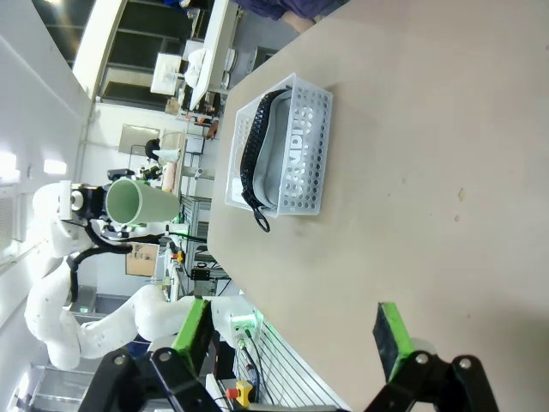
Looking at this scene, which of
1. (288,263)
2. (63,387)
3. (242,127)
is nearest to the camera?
(288,263)

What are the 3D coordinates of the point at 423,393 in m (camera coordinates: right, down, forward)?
(0.052, 0.063, 0.087)

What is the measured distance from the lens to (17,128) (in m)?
2.153

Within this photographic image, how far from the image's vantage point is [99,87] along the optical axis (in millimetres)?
4578

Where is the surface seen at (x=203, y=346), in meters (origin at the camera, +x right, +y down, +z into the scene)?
(-0.030, 0.056, 0.118)

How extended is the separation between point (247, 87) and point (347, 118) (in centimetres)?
56.1

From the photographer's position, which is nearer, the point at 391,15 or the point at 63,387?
the point at 391,15

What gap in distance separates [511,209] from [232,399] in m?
1.022

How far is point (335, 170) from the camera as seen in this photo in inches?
17.33

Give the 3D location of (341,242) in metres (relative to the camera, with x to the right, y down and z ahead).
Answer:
(0.090, 0.041, 0.410)

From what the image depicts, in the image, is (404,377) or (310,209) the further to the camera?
(310,209)

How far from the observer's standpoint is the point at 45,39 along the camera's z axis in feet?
7.151

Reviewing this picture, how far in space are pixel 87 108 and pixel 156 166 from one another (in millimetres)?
3342

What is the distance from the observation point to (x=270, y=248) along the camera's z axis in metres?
0.620

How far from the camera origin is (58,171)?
357.7 cm

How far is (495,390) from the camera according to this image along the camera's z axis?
0.180 metres

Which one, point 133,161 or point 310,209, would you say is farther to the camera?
point 133,161

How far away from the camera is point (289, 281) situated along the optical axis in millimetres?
531

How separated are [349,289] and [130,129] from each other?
5.582m

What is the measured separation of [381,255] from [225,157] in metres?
0.780

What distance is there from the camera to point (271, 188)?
46.5 cm

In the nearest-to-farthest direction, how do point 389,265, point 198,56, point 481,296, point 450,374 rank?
point 450,374, point 481,296, point 389,265, point 198,56

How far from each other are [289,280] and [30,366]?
391.2 centimetres
